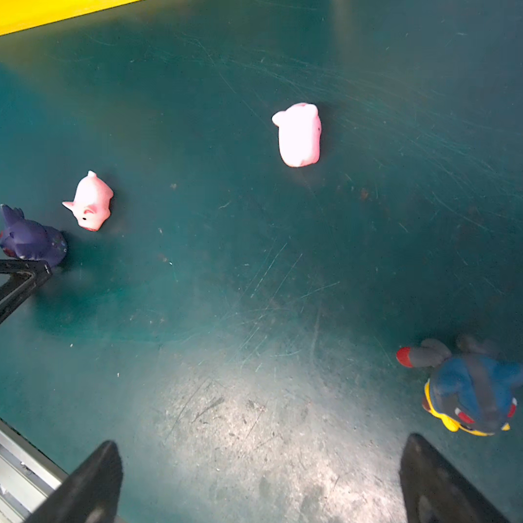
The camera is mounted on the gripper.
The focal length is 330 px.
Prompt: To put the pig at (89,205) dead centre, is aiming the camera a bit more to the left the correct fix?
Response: yes

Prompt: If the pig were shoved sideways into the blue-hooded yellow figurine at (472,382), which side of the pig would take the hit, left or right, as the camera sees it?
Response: right

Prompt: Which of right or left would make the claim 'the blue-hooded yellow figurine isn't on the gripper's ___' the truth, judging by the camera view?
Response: left

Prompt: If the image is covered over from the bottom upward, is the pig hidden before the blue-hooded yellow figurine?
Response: no

